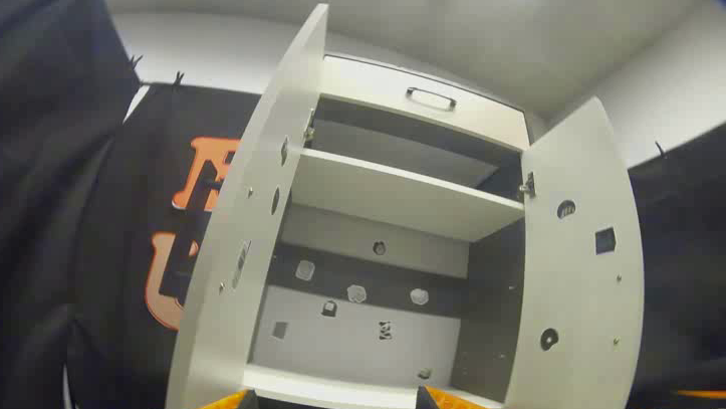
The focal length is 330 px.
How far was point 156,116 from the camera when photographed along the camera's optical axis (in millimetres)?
936

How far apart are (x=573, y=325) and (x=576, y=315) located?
17 millimetres

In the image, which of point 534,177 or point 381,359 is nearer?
point 534,177

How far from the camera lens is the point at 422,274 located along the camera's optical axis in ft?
2.605

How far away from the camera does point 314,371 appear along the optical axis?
2.123 ft

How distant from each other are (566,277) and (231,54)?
1.476 meters

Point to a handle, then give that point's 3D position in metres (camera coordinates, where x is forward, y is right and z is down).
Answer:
[432, 98], at (0.677, 0.157, -0.271)

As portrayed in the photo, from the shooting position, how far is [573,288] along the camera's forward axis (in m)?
0.383

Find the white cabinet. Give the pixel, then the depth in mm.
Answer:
[400, 195], 644 mm

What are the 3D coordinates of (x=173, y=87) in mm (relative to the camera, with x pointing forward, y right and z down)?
(977, -691, -518)

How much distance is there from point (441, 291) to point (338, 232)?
31.9 centimetres

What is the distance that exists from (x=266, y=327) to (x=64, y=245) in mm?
717

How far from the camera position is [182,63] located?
3.666ft

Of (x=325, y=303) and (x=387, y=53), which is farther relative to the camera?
(x=387, y=53)

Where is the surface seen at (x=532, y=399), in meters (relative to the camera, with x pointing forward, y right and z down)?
(0.339, 0.259, 0.312)

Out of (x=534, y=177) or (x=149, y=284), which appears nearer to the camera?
(x=534, y=177)

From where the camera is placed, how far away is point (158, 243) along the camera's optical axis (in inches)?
32.26

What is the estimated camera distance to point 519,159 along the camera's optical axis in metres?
0.687

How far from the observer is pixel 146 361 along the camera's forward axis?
690mm
